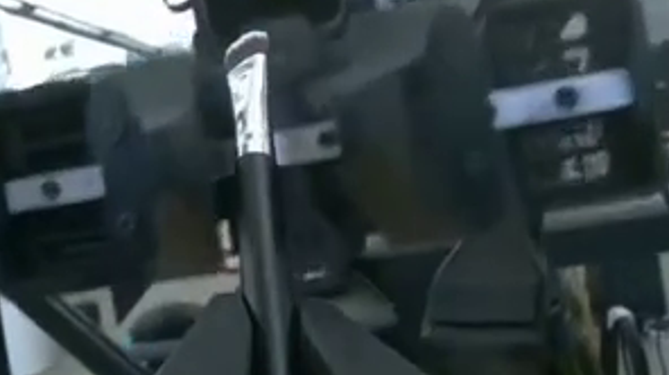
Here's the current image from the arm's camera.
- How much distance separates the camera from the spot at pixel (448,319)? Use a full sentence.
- The z-distance from the camera to the spot at pixel (448,319) is 0.437 m.
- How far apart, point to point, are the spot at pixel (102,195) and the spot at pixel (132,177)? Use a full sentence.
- Measured in 3D, the distance from the spot at pixel (102,195) to the spot at pixel (132,177) is 0.012 m.
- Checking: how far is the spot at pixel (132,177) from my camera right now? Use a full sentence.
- The photo places the spot at pixel (132,177) at a depth of 0.190 m.
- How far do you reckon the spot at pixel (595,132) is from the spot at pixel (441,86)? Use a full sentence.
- A string stretched from the spot at pixel (595,132) to the spot at pixel (441,86) would measure 0.045 m.
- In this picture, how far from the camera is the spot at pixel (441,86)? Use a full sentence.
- The spot at pixel (441,86) has a depth from the camera of 0.184 m.
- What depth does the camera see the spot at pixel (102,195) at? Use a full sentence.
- The depth of the spot at pixel (102,195) is 0.195 m.
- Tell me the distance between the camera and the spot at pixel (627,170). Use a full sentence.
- The estimated depth of the spot at pixel (627,170) from the camera is 0.201 m.
